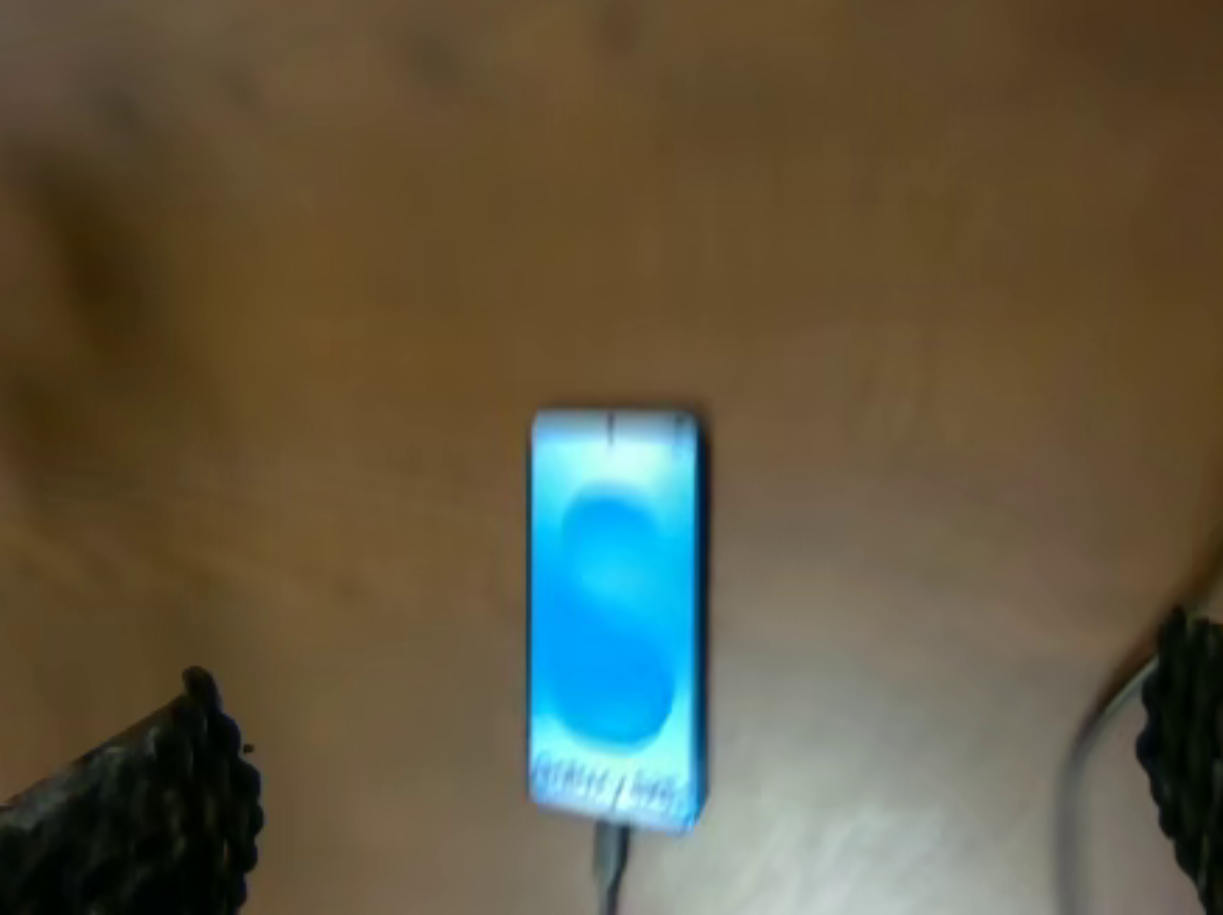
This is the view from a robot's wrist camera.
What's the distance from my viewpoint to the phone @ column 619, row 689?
Maybe 14.2 inches.
